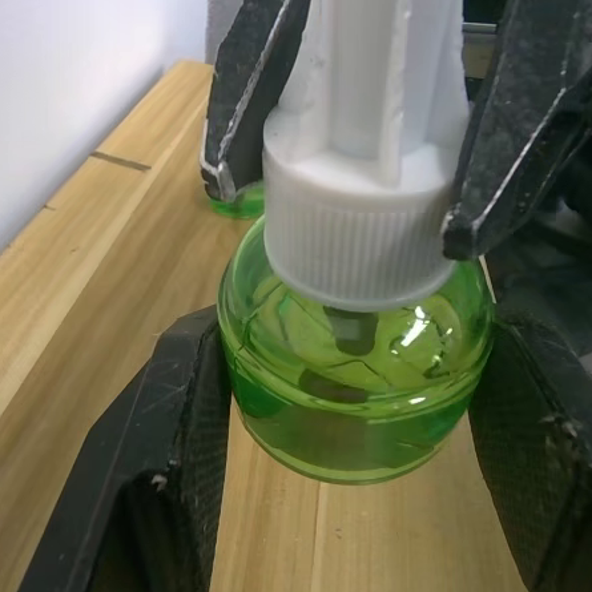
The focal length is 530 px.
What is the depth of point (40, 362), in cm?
25.3
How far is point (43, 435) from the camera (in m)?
0.224
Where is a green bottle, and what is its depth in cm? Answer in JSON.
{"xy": [355, 330], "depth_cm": 6.7}
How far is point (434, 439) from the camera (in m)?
0.081
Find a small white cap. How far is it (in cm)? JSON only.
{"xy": [367, 127], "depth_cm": 5.5}
